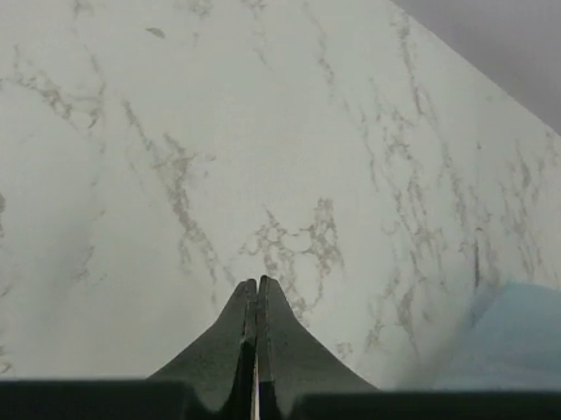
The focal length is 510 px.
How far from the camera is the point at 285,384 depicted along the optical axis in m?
0.078

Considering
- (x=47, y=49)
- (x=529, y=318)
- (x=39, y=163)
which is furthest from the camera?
(x=529, y=318)

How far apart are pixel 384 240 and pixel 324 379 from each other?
289 mm

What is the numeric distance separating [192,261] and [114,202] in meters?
0.051

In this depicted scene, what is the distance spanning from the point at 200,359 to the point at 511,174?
46.2 cm

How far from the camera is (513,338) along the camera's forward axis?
0.365 meters

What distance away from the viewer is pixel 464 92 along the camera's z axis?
481 millimetres

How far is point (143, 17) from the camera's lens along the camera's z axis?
30.5 centimetres

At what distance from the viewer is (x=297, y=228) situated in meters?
0.321

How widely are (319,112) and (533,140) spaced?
28.2cm

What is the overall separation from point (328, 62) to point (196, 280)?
0.204m

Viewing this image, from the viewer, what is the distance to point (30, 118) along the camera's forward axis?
248 millimetres

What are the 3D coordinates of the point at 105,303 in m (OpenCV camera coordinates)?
(-0.085, 0.046, 0.241)

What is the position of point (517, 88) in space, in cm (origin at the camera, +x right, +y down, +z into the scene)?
(24.4, -12.4, 53.4)

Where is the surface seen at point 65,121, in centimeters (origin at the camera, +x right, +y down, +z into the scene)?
(-11.0, -4.5, 25.8)

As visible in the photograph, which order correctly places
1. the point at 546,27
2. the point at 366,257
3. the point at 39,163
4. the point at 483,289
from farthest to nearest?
1. the point at 546,27
2. the point at 483,289
3. the point at 366,257
4. the point at 39,163

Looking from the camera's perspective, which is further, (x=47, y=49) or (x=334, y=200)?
(x=334, y=200)

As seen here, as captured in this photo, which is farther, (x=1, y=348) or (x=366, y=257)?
(x=366, y=257)

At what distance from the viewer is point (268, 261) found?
30.1 centimetres

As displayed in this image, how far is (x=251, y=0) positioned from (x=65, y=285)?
23.6 centimetres

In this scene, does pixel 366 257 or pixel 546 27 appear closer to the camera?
pixel 366 257

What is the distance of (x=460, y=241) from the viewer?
16.17 inches

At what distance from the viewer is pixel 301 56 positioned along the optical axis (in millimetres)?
372
